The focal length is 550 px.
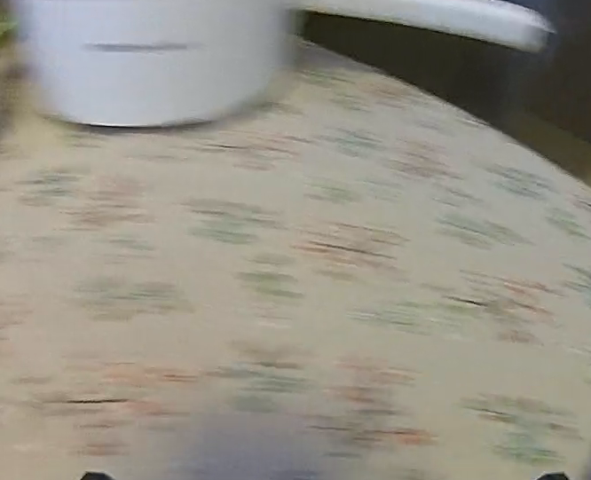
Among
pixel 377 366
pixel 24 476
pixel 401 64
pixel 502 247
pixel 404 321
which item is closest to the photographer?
pixel 24 476

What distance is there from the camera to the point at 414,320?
0.914 feet

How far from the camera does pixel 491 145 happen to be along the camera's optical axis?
0.429 m

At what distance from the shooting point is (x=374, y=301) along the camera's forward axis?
11.28 inches

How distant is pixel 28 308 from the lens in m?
0.265

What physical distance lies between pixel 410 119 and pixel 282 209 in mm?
169

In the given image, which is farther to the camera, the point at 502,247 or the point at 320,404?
the point at 502,247

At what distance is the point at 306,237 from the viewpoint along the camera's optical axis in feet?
1.050

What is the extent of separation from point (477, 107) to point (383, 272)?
0.365m

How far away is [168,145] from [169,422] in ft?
0.719

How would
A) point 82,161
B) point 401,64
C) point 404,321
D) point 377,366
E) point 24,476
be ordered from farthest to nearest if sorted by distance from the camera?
1. point 401,64
2. point 82,161
3. point 404,321
4. point 377,366
5. point 24,476

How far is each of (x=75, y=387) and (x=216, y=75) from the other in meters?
0.233

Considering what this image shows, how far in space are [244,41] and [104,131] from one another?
12.3 cm

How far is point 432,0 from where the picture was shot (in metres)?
0.407

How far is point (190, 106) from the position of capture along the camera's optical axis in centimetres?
37.6

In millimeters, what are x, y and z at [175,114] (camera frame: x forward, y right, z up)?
(376, -85, 91)

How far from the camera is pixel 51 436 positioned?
0.213 meters

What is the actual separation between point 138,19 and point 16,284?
0.580ft

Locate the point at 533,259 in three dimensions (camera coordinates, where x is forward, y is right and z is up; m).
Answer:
(0.325, 0.151, -0.009)

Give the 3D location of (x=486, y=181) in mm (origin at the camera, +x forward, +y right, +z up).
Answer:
(387, 140, 47)

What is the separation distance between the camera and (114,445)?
21.3cm

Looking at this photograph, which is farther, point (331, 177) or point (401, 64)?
point (401, 64)

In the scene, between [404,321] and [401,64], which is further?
[401,64]
